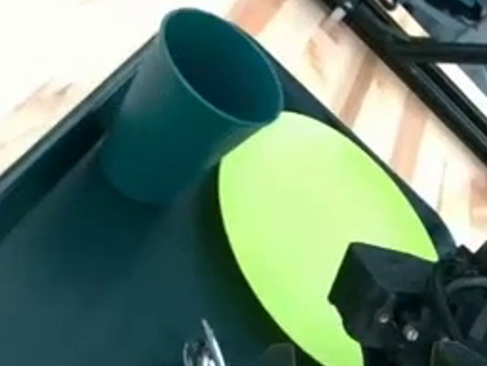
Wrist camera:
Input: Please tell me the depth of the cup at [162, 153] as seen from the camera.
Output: Roughly 352 mm
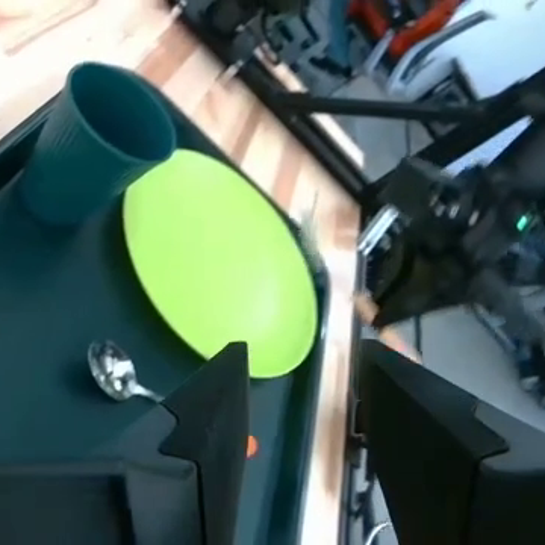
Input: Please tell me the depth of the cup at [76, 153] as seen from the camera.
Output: Roughly 311 mm
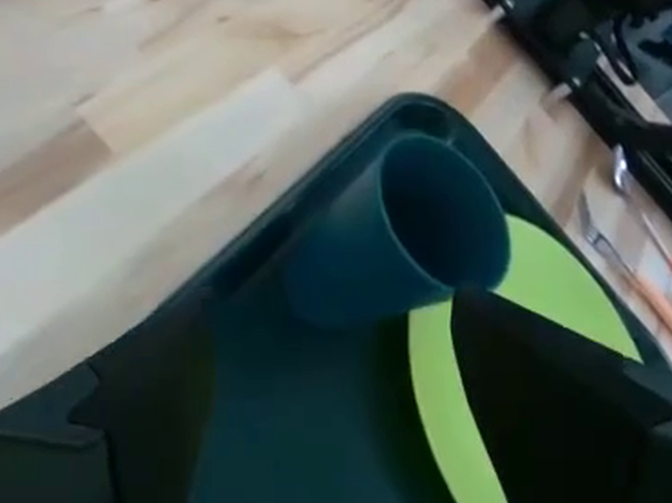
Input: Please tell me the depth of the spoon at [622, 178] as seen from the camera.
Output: Roughly 621 mm
